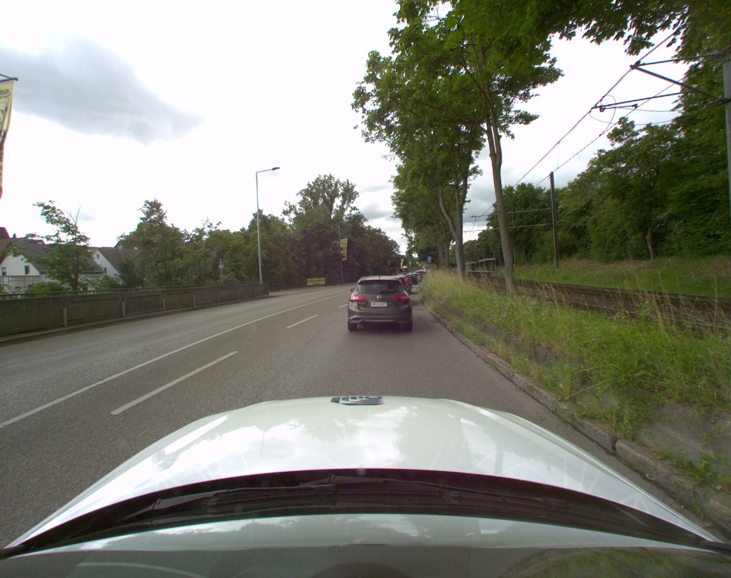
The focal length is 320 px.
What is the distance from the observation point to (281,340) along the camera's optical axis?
24.9ft

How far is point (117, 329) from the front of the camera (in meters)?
9.51

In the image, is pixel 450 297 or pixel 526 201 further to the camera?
pixel 526 201

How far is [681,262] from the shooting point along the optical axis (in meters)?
19.1

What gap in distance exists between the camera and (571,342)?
403cm

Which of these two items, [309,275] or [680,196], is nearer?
[680,196]

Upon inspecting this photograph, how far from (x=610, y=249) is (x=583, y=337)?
2969 centimetres

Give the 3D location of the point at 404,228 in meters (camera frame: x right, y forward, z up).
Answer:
(3.80, 32.41, 6.05)

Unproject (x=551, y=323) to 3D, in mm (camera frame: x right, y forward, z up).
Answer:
(2678, 4770, -490)

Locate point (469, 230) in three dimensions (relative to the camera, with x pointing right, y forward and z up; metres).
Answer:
(11.44, 35.73, 6.40)

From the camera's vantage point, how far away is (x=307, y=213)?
5747 cm

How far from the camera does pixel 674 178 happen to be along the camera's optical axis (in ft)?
64.8

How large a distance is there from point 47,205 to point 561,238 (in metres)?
45.8

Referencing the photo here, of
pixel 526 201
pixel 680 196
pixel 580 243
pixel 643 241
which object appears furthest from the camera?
pixel 526 201

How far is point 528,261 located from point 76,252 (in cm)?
5202

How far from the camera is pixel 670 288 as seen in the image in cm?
1660

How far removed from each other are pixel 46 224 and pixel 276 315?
14.3m

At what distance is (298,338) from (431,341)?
125 inches

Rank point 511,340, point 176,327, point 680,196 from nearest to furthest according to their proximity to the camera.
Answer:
point 511,340 → point 176,327 → point 680,196

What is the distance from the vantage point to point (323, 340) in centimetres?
753

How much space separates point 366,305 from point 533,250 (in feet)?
151

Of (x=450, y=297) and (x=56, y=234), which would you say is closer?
(x=450, y=297)

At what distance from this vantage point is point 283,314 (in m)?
12.6
